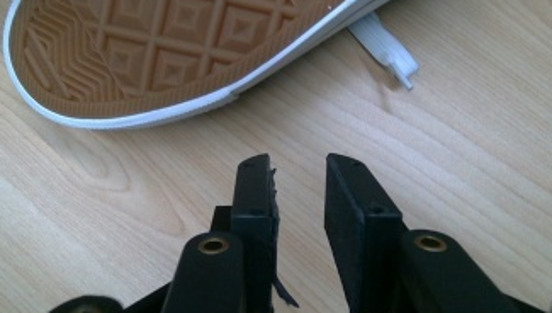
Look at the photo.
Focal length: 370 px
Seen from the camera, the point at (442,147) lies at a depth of 20 cm.
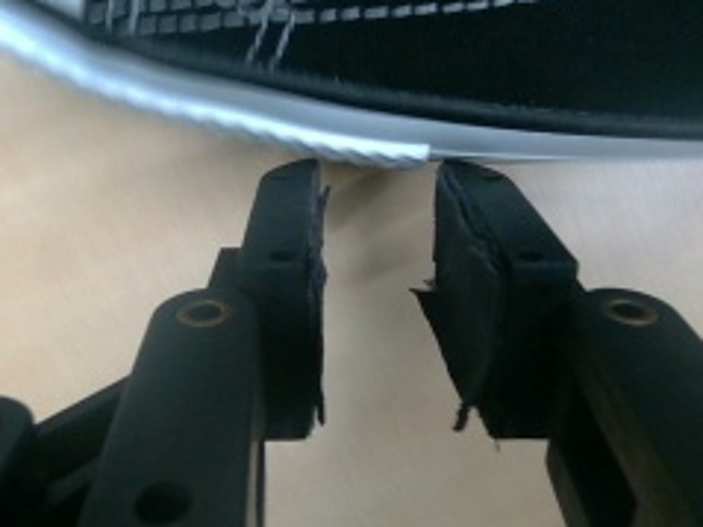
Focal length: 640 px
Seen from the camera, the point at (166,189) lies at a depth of 13 cm.
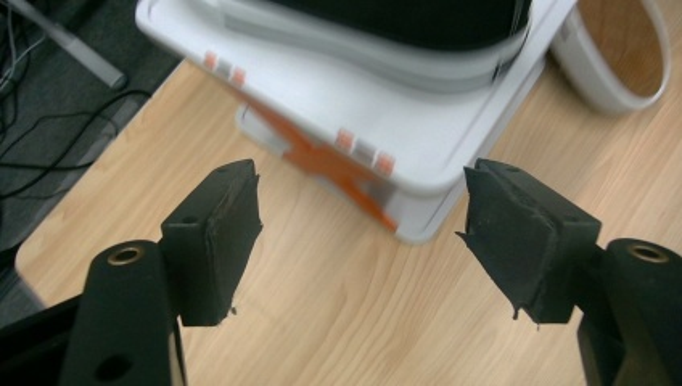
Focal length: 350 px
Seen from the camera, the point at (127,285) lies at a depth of 6 cm.
